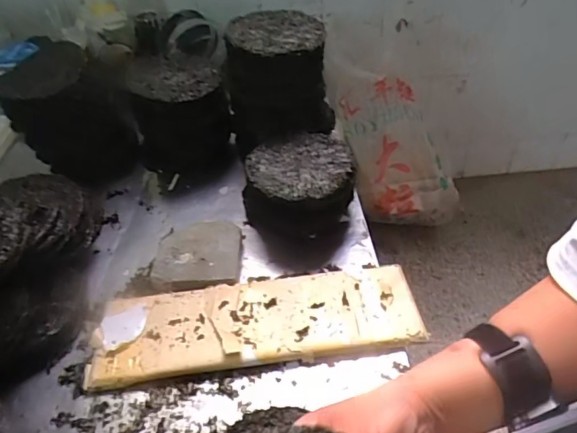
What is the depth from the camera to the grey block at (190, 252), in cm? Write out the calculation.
Edges: (155, 254), (241, 254)
Real size across the view ≈ 15.6 cm
Apparent size = 241 − 155 = 86 px
Focal length ≈ 480 px
Depth = focal length × real size ÷ apparent size = 480 × 15.6 ÷ 86 = 87.1 cm
